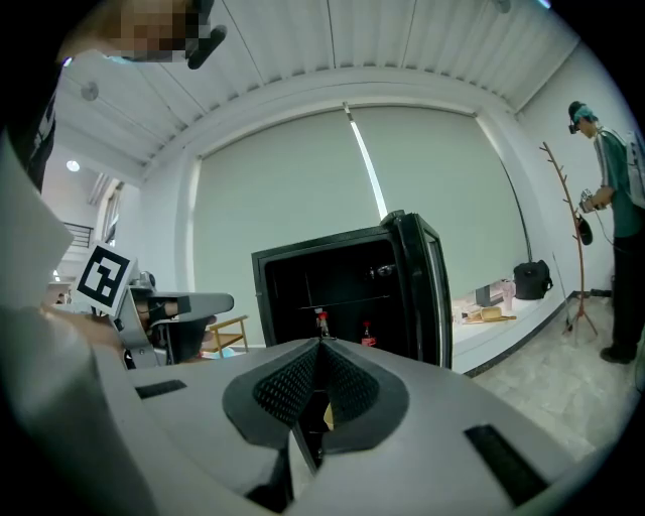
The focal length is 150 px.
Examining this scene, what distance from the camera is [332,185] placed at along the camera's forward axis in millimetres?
1080

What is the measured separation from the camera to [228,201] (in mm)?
1195

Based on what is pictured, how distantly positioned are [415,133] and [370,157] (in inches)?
23.28

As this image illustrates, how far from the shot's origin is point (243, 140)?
125.7 cm

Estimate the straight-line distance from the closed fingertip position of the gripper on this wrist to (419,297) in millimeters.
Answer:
240

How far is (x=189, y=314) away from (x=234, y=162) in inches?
66.19

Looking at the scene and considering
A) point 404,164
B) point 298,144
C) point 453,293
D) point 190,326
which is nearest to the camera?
point 190,326

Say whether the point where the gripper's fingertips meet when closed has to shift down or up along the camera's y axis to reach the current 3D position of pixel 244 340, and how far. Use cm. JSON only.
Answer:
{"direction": "down", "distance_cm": 46.7}

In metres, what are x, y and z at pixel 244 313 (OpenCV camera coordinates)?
(-0.622, 0.426, 1.083)

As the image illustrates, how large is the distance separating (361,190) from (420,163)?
1.991 ft

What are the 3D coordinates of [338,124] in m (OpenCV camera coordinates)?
(0.135, -1.253, 1.130)

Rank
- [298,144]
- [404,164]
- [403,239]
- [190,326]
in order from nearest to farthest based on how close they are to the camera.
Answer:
[190,326], [403,239], [404,164], [298,144]

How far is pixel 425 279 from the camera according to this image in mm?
249

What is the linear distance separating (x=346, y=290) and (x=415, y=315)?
382 millimetres

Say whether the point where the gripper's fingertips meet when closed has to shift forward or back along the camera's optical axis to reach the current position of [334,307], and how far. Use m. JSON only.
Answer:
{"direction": "forward", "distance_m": 0.521}

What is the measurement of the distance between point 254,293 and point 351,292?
2.616 ft

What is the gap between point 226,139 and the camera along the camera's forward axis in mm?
1229

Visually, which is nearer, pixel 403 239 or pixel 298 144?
pixel 403 239

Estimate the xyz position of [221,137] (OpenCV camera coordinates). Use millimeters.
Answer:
(-1103, -1321, 1191)

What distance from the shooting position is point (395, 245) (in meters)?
0.31

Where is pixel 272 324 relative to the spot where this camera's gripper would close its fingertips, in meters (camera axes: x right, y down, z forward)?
(-0.119, 0.107, 0.245)

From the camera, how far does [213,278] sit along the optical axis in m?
1.15

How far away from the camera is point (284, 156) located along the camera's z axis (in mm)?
1159

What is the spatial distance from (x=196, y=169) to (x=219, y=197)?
64.3 cm

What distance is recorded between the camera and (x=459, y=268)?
0.93 metres

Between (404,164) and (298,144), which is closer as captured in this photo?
(404,164)
